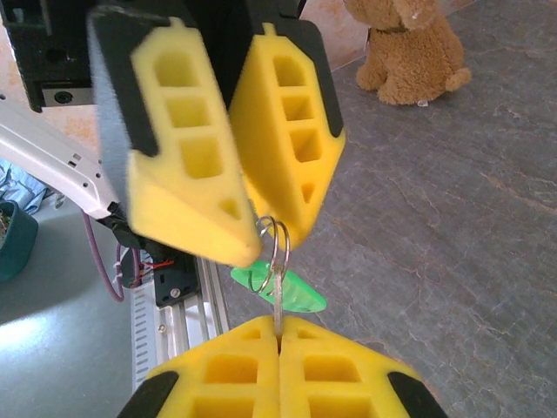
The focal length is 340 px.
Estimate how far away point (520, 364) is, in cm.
32.5
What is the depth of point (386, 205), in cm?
47.2
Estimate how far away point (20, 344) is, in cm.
53.9
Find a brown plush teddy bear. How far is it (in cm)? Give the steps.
Pixel: (409, 52)
Opposite edges: (367, 56), (459, 40)
Size in the image = √((459 - 367)² + (56 - 40)²) = 93 px
Actual size ≈ 13.8 cm
Depth = focal length × actual size / size in the image = 340 × 13.8 / 93 = 50.5 cm
